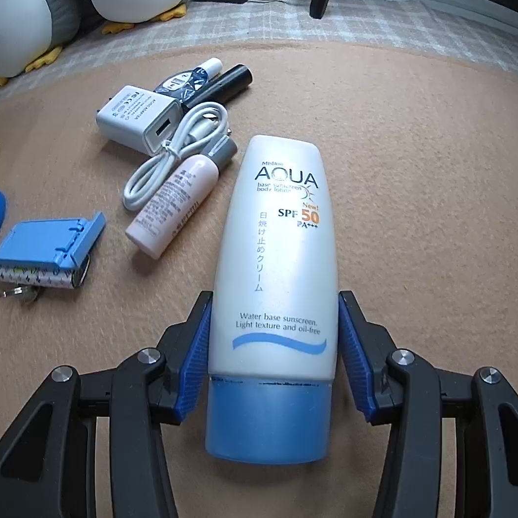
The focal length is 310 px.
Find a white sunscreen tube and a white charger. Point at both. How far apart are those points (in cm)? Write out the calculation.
White sunscreen tube: at (272, 346), depth ~ 8.8 cm
White charger: at (138, 119), depth ~ 15.5 cm
Difference in the image plane ~ 12.3 cm
Depth difference = 15.5 - 8.8 = 6.7 cm
Total distance = sqrt(difference in the image plane**2 + depth difference**2) = sqrt(12.3**2 + 6.7**2) = 14.0 cm
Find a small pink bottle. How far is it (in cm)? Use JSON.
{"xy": [168, 210], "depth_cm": 13.1}
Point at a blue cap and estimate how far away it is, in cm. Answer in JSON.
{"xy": [258, 421], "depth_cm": 7.8}
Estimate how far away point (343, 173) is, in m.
0.159
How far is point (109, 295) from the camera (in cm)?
13.1
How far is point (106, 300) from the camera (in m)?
0.130
